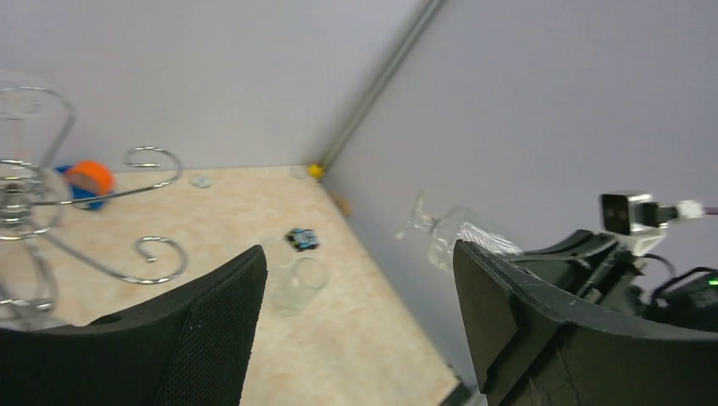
Compared with point (531, 342), point (385, 204) is farther from the lens by 92 centimeters.
Checking point (312, 362) against point (112, 277), the farther from the camera turns out to be point (312, 362).
Of point (350, 40) and point (560, 92), the one sitting further away is point (350, 40).
The distance from the camera to point (302, 68) is 79 centimeters.
